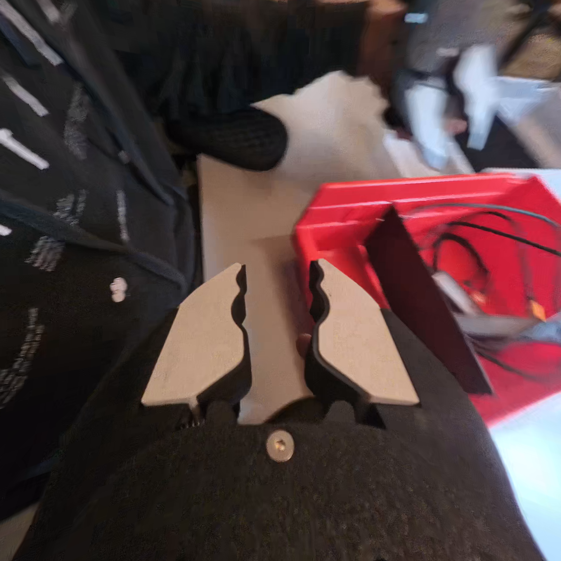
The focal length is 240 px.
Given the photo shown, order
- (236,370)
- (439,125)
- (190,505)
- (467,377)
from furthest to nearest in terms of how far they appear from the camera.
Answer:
(439,125) → (467,377) → (236,370) → (190,505)

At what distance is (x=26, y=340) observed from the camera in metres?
0.121

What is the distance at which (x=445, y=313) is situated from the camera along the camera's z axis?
0.208 meters

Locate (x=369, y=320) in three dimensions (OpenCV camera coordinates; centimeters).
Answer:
(3.3, 1.5, 8.7)

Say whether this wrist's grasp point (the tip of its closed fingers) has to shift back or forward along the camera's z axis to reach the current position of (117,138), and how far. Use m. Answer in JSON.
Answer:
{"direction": "forward", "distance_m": 0.063}

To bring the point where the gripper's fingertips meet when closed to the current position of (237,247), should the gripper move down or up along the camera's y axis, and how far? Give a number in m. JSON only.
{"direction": "up", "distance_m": 0.032}

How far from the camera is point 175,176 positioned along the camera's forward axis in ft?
0.924

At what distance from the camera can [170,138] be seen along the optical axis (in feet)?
1.149

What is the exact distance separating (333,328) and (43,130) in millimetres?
200

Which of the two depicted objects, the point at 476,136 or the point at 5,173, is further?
the point at 476,136

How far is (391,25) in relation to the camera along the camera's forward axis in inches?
9.05

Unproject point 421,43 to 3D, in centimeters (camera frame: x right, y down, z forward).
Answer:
(12.6, -21.2, 21.1)

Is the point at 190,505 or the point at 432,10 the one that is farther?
the point at 432,10

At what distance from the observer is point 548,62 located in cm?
275.1

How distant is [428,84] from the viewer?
229mm

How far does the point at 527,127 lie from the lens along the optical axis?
43.8cm

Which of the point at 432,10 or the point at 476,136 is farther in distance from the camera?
the point at 476,136

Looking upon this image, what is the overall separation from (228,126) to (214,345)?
1.247 feet

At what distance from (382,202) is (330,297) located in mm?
195

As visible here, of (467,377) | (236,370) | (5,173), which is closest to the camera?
(236,370)

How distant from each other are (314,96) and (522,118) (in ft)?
1.287

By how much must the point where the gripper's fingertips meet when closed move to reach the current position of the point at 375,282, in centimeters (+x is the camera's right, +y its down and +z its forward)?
(12.2, 1.1, 15.6)

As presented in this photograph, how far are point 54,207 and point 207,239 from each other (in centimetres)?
15.8

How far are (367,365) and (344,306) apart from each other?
0.027 meters

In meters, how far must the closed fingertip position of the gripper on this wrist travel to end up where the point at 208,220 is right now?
0.196

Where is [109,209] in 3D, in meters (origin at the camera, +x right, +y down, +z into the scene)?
(-0.131, -0.055, 0.181)

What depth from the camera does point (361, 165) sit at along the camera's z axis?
39.4 cm
